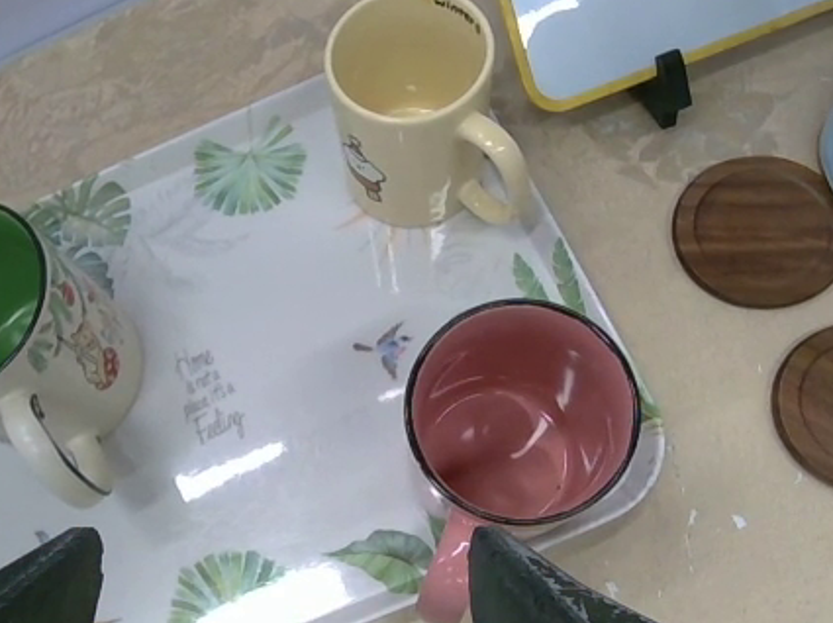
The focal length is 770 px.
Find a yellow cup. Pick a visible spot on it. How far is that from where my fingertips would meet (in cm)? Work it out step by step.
Where the fingertips would meet: at (283, 544), depth ≈ 14.8 cm
Yellow cup: at (408, 55), depth ≈ 40.0 cm
Ahead = object depth - fingertip depth = 40.0 - 14.8 = 25.2 cm
Right of the fingertips ≈ 5.2 cm
Down from the fingertips ≈ -21.5 cm
Total distance = sqrt(ahead^2 + right^2 + down^2) = sqrt(25.2^2 + 5.2^2 + (-21.5)^2) = 33.5 cm
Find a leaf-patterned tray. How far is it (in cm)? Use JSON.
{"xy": [265, 526], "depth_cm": 40.6}
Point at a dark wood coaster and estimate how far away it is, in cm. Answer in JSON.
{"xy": [761, 232], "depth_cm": 40.6}
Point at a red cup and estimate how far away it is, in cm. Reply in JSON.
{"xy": [522, 418], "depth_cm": 39.1}
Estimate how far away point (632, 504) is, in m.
0.369
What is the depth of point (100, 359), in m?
0.388
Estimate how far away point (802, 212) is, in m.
0.405
